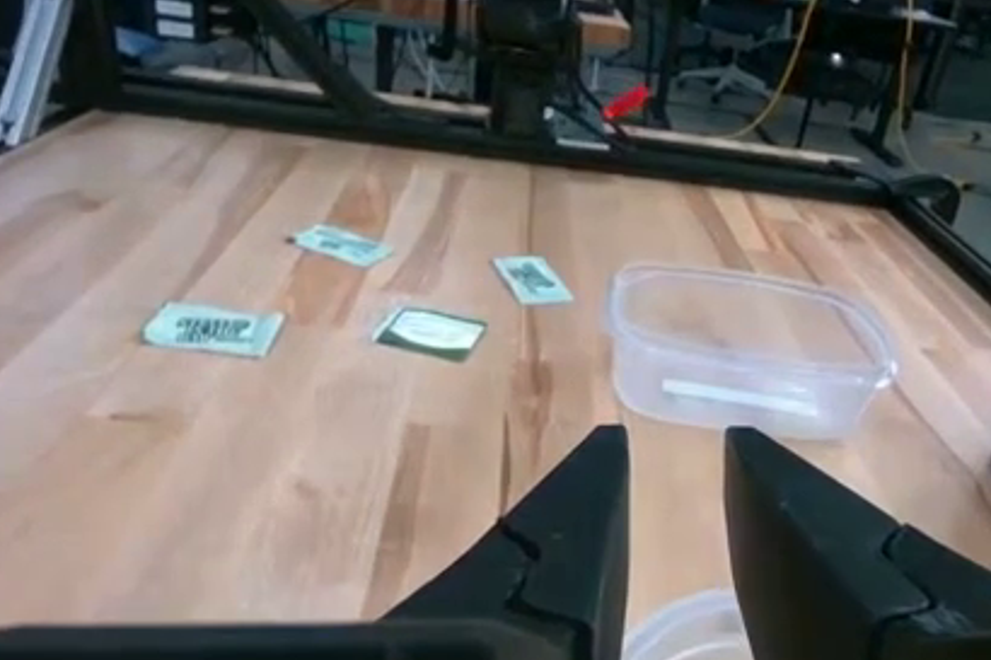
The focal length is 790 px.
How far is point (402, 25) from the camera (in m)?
1.602
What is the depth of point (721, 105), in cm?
461.8
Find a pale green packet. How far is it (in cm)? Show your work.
Position in the image: (192, 327)
Edges: (149, 323), (276, 336)
Span in the image = √((276 - 149)² + (336 - 323)²) = 128 px
Actual span ≈ 6.2 cm
Distance from the camera = focal length · actual span / span in the image = 790 · 6.2 / 128 = 38.3 cm
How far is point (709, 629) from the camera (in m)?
0.218
